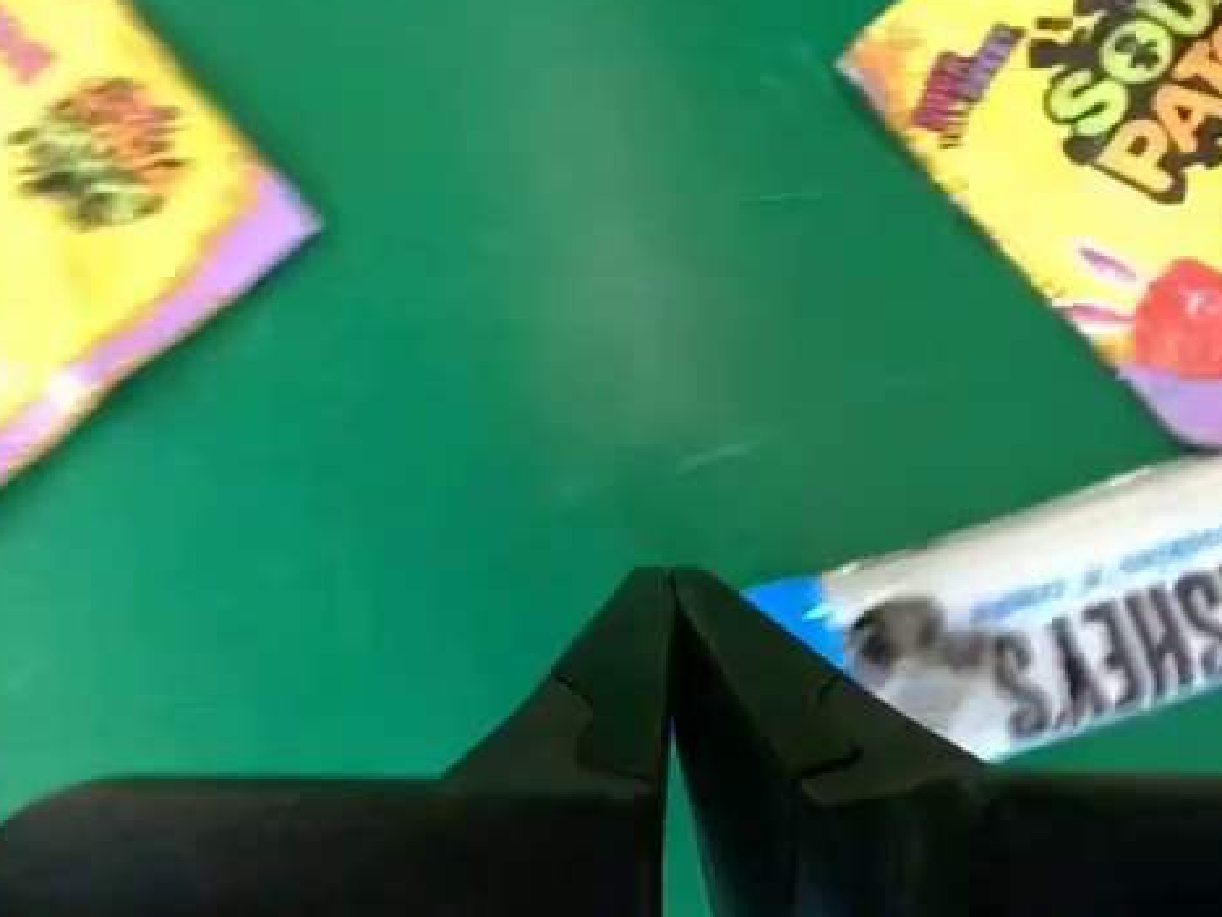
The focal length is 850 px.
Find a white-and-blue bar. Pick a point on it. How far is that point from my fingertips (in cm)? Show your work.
Where the fingertips would meet: pixel (677, 611), depth ≈ 11.0 cm
White-and-blue bar: pixel (1116, 612), depth ≈ 12.0 cm
Forward = object depth - fingertip depth = 12.0 - 11.0 = 1.0 cm
Right of the fingertips ≈ 6.4 cm
Down from the fingertips ≈ 0.2 cm
Total distance = sqrt(forward^2 + right^2 + down^2) = sqrt(1.0^2 + 6.4^2 + 0.2^2) = 6.5 cm
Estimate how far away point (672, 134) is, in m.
0.133
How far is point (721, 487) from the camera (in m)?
0.125
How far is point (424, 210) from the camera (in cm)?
13.3
